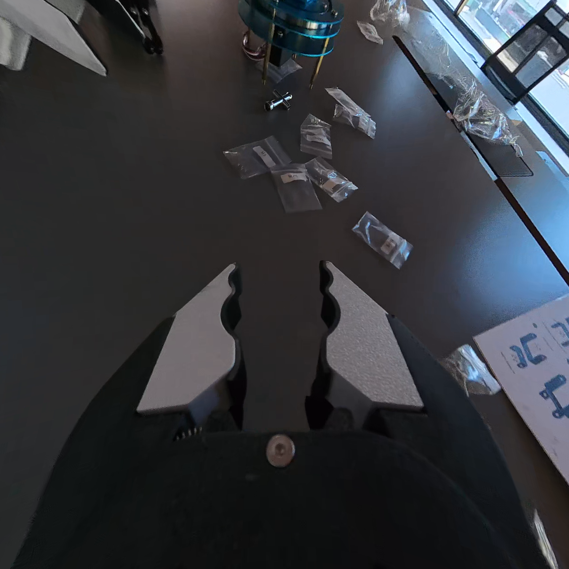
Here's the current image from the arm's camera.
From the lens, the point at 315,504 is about 0.043 metres away.
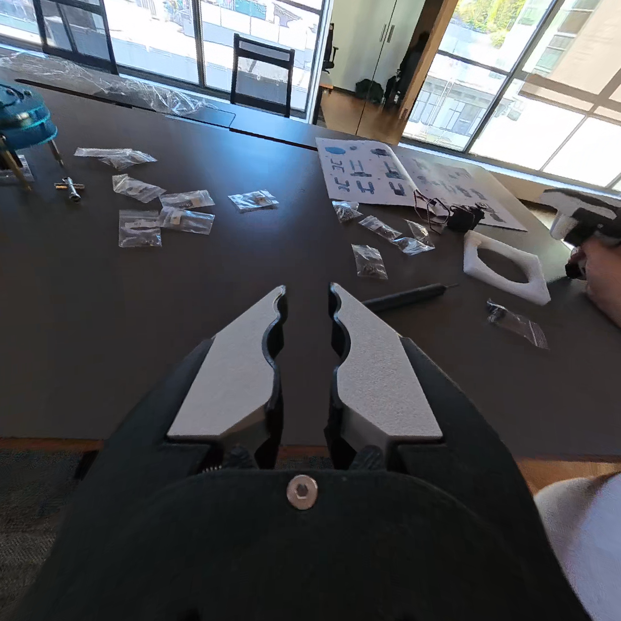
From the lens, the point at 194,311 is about 0.242 metres away.
